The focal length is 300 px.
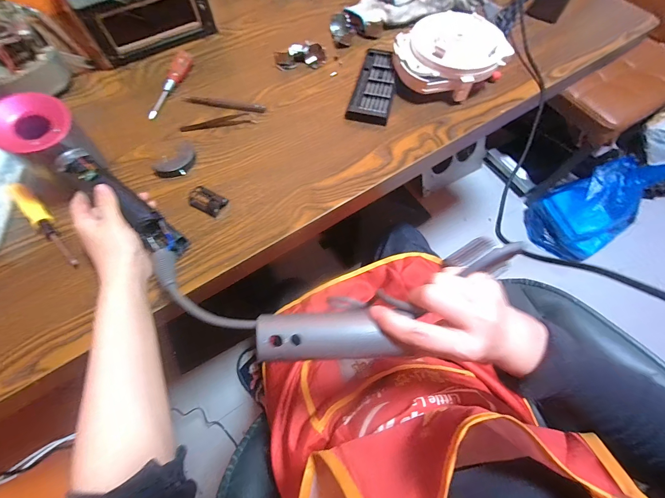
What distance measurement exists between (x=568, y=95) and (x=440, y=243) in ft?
2.006

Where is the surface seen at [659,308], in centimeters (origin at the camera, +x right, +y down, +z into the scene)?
(116.2, 21.2, 106.0)

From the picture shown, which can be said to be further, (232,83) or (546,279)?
(546,279)

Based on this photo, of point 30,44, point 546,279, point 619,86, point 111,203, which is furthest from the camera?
point 546,279

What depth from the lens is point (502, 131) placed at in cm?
133.0

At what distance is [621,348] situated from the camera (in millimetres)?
456

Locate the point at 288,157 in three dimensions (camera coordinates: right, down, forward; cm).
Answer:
(-6.3, -13.0, 42.5)

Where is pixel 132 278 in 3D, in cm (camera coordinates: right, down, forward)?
(-20.4, 3.1, 30.5)

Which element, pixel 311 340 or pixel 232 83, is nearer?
pixel 311 340

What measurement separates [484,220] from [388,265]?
2.678ft

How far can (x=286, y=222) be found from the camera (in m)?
0.384

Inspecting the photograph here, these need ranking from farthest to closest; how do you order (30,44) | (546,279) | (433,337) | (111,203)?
(546,279)
(30,44)
(111,203)
(433,337)

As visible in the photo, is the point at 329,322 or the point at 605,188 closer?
the point at 329,322

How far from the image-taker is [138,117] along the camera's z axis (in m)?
0.450

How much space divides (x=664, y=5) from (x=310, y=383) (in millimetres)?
1510

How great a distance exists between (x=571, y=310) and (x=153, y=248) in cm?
62.8

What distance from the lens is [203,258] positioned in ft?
1.168

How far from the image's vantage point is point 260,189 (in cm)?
40.4

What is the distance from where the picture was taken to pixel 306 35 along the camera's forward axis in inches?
21.12

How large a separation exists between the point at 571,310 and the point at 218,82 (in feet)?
2.268

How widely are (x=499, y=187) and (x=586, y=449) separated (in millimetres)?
1285

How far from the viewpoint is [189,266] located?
1.137 ft

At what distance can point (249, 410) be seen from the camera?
0.984m
